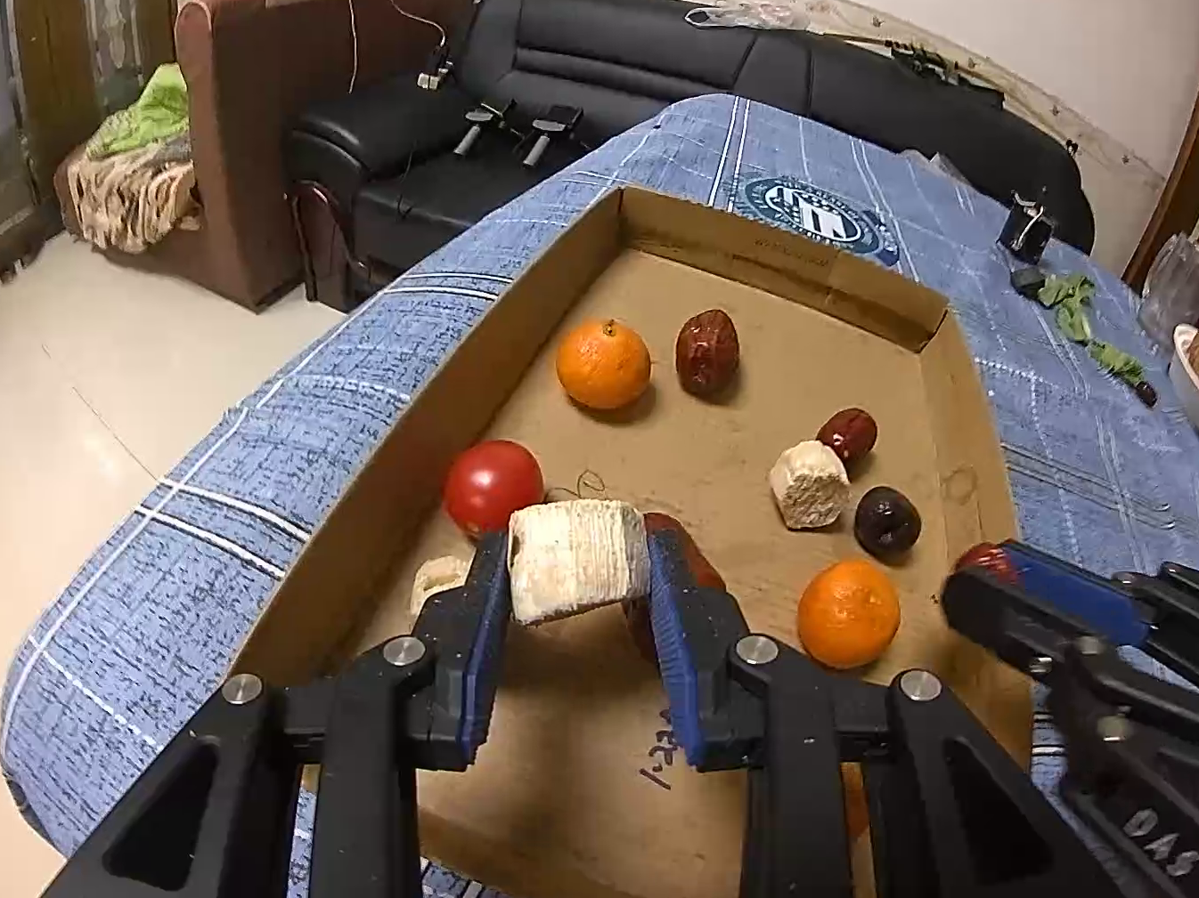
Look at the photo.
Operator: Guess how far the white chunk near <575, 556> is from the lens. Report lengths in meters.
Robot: 0.103m
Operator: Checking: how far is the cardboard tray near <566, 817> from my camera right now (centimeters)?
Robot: 11.1cm
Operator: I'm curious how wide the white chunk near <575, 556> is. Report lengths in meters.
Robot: 0.028m
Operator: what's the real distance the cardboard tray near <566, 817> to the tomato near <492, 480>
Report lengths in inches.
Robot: 3.8in
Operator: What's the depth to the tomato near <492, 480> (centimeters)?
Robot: 15.5cm
